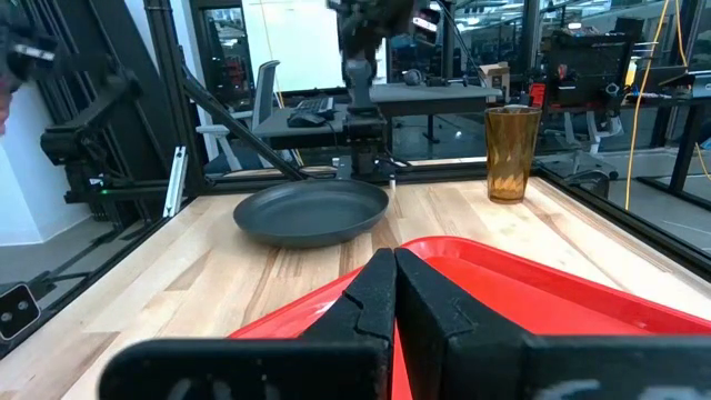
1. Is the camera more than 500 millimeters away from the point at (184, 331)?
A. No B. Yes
A. No
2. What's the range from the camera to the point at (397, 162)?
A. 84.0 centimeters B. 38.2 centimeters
A. 84.0 centimeters
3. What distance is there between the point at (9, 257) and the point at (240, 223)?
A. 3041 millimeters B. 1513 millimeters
A. 3041 millimeters
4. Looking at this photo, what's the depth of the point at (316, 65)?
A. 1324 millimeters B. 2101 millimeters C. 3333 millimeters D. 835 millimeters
C. 3333 millimeters
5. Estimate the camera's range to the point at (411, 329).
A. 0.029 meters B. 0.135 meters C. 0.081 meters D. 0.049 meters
C. 0.081 meters
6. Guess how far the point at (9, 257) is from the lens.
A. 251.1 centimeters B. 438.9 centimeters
A. 251.1 centimeters
